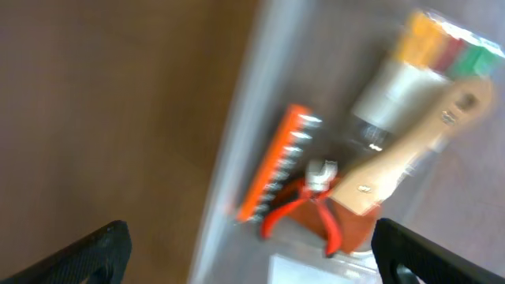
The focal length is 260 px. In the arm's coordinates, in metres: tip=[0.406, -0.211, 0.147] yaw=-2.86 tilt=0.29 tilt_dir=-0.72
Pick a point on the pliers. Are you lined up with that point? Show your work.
Pliers: at (314, 189)
Where the gripper would land: (277, 147)
Gap right in the picture ≈ 0.034 m
Gap up in the picture ≈ -0.032 m
Picture right, in the arm's axes = (cos(yaw), sin(yaw)) = (cos(-2.86), sin(-2.86)) = (-0.961, -0.278)
Picture up, in the arm's axes = (-sin(yaw), cos(yaw)) = (0.278, -0.961)
Move = gap right × picture right + gap up × picture up = 0.034 × (-0.961, -0.278) + (-0.032) × (0.278, -0.961) = (-0.042, 0.021) m
New position = tip + move = (0.406, -0.211) + (-0.042, 0.021) = (0.364, -0.190) m
Length of the move = √((-0.042)² + 0.021²) = 0.047 m
Lined up (within 0.02 m)? 0.047 ≥ 0.02, so no
